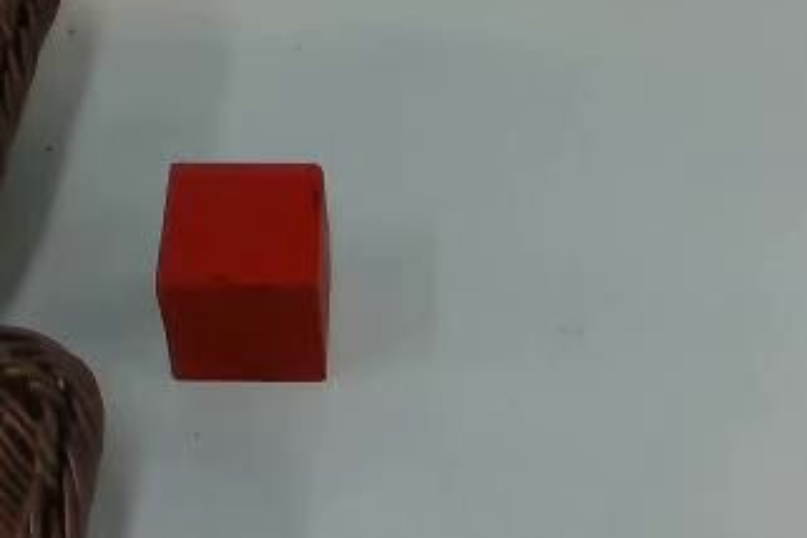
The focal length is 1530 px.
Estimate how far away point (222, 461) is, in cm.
46.3
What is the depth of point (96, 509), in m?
0.45
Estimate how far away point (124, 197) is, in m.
0.53
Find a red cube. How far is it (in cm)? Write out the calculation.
Pixel: (242, 265)
Opposite edges: (242, 164), (242, 378)
Span in the image = 378 - 164 = 214 px
Real span: about 6.6 cm
Depth = focal length * real span / span in the image = 1530 * 6.6 / 214 = 47.2 cm
